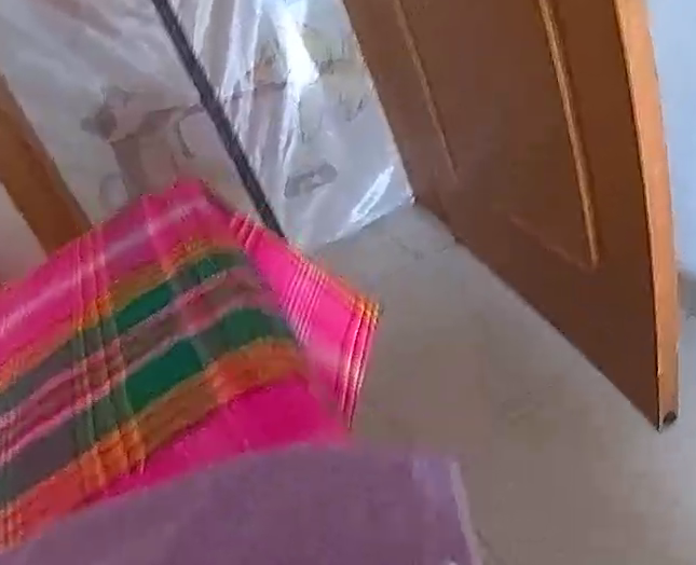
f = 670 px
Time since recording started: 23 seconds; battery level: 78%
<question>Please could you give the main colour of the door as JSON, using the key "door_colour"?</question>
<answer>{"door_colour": "brown"}</answer>
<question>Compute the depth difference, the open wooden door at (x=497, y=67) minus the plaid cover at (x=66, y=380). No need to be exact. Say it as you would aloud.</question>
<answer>sixty-nine centimetres</answer>
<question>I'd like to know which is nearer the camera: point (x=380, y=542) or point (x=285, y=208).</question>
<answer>point (x=380, y=542)</answer>
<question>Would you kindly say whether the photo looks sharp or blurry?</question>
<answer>Somewhat blurry</answer>
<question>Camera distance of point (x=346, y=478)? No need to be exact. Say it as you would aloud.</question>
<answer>sixteen centimetres</answer>
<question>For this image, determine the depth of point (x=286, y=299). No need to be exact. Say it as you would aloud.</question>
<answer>fifty centimetres</answer>
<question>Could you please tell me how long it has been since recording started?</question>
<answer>It has been 23 seconds since recording started.</answer>
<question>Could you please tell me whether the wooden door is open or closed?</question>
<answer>It is open</answer>
